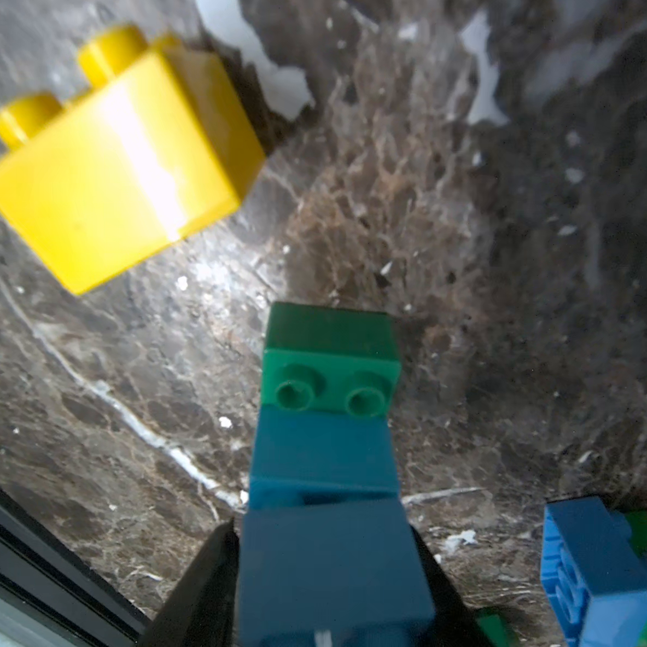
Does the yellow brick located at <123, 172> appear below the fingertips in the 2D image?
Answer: no
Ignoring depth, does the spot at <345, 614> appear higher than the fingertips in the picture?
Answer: no
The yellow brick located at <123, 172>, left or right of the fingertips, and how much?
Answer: left 1.0 inches
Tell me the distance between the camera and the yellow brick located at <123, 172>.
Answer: 2.0 inches
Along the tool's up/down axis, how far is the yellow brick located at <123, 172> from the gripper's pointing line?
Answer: up 3.3 inches
